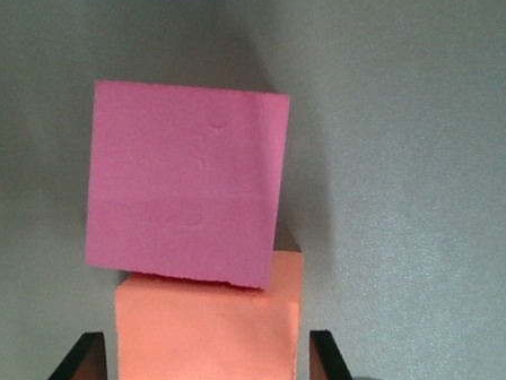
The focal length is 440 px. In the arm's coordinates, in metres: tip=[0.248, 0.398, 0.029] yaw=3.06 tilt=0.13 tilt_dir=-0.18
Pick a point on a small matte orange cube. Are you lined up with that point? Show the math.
Small matte orange cube: at (209, 364)
Going straight down, the gripper lands at: (207, 344)
Error right in the picture ≈ 0.005 m
Error up in the picture ≈ 0.004 m
Picture right, in the arm's axes = (cos(yaw), sin(yaw)) = (cos(3.06), sin(3.06)) = (-0.997, 0.082)
Picture up, in the arm's axes = (-sin(yaw), cos(yaw)) = (-0.082, -0.997)
Move = error right × picture right + error up × picture up = 0.005 × (-0.997, 0.082) + 0.004 × (-0.082, -0.997) = (-0.005, -0.004) m
Target = tip + move = (0.248, 0.398) + (-0.005, -0.004) = (0.243, 0.394) m
Distance to move = √((-0.005)² + (-0.004)²) = 0.006 m
Lined up (within 0.02 m)? 0.006 < 0.02, so yes
